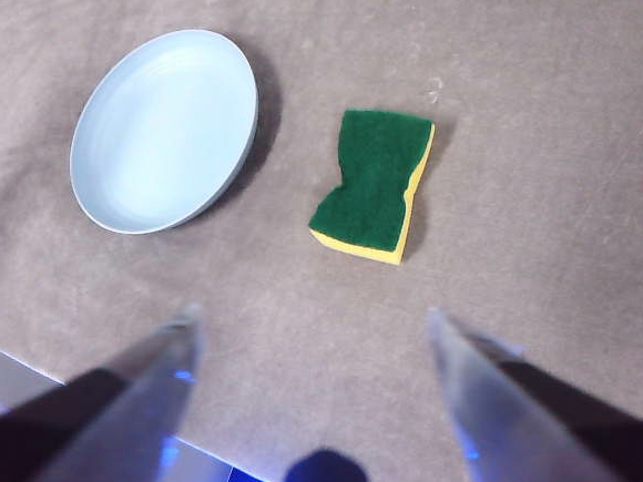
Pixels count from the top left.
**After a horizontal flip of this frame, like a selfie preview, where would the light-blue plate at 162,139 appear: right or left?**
right

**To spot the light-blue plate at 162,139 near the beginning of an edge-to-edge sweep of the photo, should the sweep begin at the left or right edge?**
left

